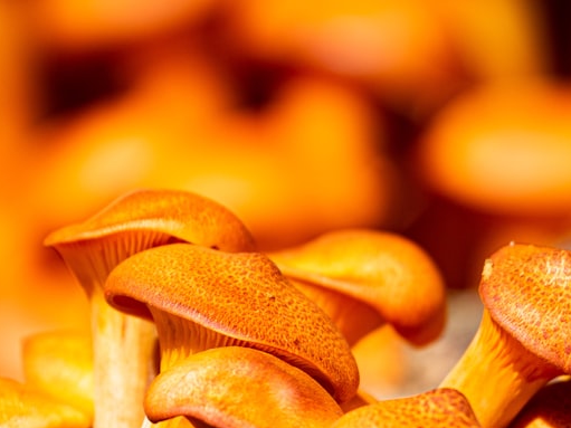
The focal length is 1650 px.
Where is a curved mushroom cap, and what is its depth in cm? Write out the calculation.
Position in the image: (236, 306)
Endpoints: (124, 262), (354, 360)
Apparent size = sqrt((354 - 124)**2 + (360 - 262)**2) = 250 px
Real size ~ 4.2 cm
Depth = focal length * real size / apparent size = 1650 * 4.2 / 250 = 27.7 cm
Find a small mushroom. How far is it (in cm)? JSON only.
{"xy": [122, 327], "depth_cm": 31.8}
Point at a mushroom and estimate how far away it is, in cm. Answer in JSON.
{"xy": [357, 308], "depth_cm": 31.9}
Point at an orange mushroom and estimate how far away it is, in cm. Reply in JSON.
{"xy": [192, 327], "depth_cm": 27.9}
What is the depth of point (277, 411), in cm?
26.5
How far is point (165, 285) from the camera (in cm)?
27.1
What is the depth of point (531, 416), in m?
0.303
